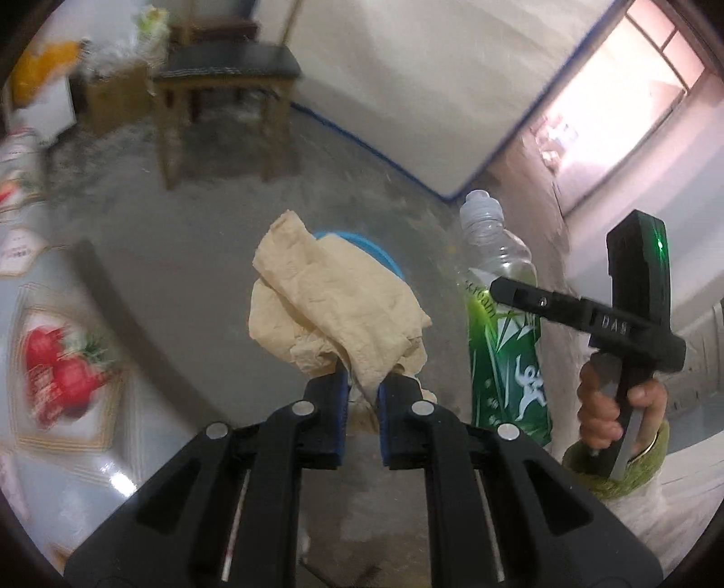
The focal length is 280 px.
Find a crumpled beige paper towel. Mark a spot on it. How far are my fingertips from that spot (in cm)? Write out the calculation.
Where the fingertips would meet: at (363, 360), depth ≈ 13.1 cm
Crumpled beige paper towel: at (331, 303), depth ≈ 11.1 cm
Forward = object depth - fingertip depth = 11.1 - 13.1 = -2.0 cm
Right of the fingertips ≈ -1.3 cm
Down from the fingertips ≈ -2.9 cm
Total distance = sqrt(forward^2 + right^2 + down^2) = sqrt((-2.0)^2 + (-1.3)^2 + (-2.9)^2) = 3.8 cm
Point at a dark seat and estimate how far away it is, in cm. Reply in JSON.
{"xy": [226, 77], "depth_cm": 46.6}
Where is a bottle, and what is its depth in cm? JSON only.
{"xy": [502, 348], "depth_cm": 17.5}
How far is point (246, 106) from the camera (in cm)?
104.1
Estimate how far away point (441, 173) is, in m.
1.118
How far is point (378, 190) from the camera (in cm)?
105.6
